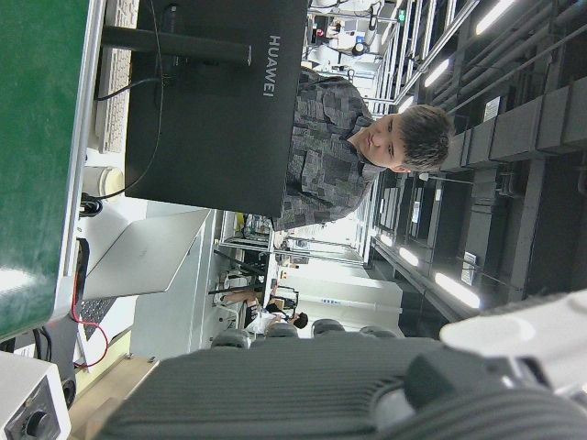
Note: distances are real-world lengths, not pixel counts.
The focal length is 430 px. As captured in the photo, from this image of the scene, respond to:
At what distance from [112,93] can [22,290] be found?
0.57 metres

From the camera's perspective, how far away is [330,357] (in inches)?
4.08

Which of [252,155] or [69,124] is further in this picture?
[252,155]

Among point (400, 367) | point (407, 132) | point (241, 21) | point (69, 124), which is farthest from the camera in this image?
point (407, 132)

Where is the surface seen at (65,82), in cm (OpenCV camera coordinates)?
(-17.7, -10.8, 32.7)

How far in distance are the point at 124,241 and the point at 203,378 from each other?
2.979ft

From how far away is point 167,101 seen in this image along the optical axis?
0.79 metres

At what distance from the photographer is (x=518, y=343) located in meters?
0.09

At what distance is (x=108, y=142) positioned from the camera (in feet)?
2.76

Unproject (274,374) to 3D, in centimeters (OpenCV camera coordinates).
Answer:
(-0.5, 3.5, 9.7)

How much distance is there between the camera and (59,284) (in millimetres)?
360

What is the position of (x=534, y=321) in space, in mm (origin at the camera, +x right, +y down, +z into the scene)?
(53, 22, 94)

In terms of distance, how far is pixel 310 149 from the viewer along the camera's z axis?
3.837 ft

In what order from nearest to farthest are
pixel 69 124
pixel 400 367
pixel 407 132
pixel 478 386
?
pixel 478 386, pixel 400 367, pixel 69 124, pixel 407 132

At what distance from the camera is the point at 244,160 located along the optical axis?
31.05 inches

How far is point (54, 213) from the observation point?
1.107ft

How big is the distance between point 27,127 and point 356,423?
31.0cm

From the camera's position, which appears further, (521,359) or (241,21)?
(241,21)

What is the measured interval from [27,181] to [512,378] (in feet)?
1.08

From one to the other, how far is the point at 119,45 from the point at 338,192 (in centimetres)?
66.7

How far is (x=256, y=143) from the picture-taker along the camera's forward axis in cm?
78.3

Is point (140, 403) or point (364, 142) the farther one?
point (364, 142)

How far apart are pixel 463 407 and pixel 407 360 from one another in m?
0.03
